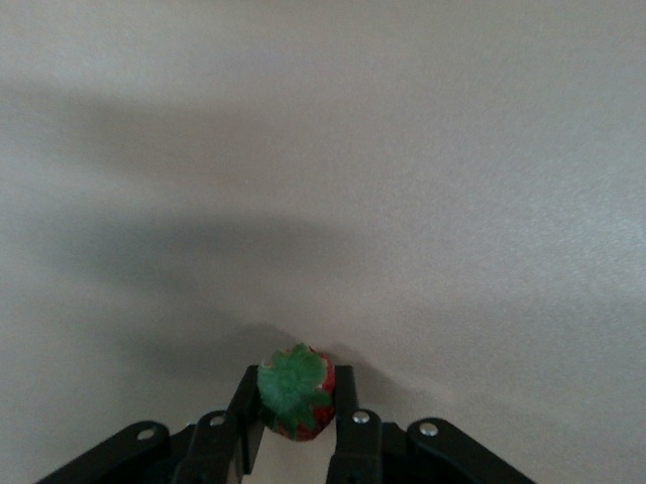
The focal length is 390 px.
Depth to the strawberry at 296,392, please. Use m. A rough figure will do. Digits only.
0.13
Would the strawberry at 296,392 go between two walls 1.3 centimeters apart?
no
